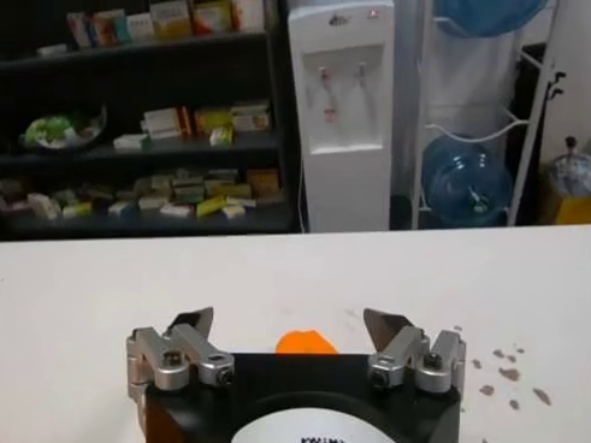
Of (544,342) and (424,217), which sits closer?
(544,342)

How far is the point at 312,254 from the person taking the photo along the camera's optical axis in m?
0.363

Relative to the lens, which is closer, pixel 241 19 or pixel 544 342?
pixel 544 342

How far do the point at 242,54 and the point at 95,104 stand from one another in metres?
0.714

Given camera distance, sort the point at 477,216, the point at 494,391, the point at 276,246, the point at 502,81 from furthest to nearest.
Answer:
1. the point at 502,81
2. the point at 477,216
3. the point at 276,246
4. the point at 494,391

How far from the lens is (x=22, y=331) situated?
1.050 feet

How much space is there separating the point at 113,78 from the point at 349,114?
1039 millimetres

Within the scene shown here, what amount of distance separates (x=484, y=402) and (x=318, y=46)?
3.649ft

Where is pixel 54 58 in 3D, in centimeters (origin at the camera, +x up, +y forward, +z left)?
(59.3, 138.2, 87.7)

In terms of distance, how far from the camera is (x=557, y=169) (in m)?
1.481

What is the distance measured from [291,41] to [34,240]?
4.860 ft

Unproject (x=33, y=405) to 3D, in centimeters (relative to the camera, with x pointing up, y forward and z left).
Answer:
(-12.9, 26.1, 18.4)

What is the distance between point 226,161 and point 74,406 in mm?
1568

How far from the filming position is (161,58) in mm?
1577

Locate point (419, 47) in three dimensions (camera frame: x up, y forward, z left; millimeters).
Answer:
(569, 1330, -404)

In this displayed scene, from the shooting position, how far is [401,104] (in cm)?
158.4

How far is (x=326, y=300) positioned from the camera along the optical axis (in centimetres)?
31.7

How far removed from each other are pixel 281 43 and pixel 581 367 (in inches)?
53.47

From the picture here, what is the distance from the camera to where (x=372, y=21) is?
112.4 cm

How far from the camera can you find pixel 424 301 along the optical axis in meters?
0.307

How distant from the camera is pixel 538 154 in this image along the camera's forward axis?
4.959ft

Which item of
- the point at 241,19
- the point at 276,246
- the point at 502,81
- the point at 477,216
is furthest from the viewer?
the point at 502,81
